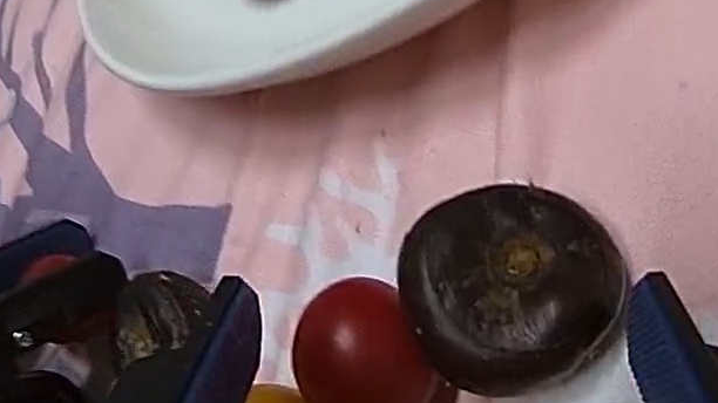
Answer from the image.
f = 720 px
**With the camera looking straight north, which compass direction, west or east, leads from the dark fruit at pixel column 513, row 293 toward the red tomato at pixel column 360, row 357?
A: east
B: west**
B

**Sweeping your eyes across this photo in one direction, from which side, left or right, should you start so that the dark fruit at pixel column 513, row 293 is seen before the red tomato at pixel column 360, row 357?
A: left
B: right**
B

